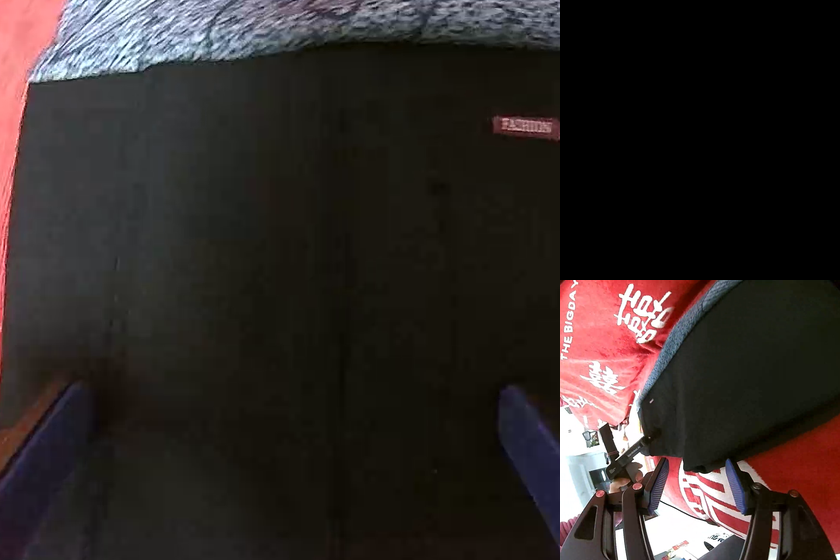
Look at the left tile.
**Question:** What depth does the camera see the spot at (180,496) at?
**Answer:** The camera is 0.102 m from the spot at (180,496).

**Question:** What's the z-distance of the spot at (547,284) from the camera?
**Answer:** The spot at (547,284) sits about 0.103 m away.

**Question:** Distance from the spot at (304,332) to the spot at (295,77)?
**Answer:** 0.065 m

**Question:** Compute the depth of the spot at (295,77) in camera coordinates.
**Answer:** Roughly 0.116 m.

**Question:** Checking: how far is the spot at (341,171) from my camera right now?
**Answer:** Approximately 0.112 m.

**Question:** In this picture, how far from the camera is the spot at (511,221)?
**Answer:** The depth is 0.106 m.

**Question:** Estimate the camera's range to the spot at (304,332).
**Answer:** 0.107 m, roughly.

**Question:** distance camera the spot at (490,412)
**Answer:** Looks like 0.100 m.

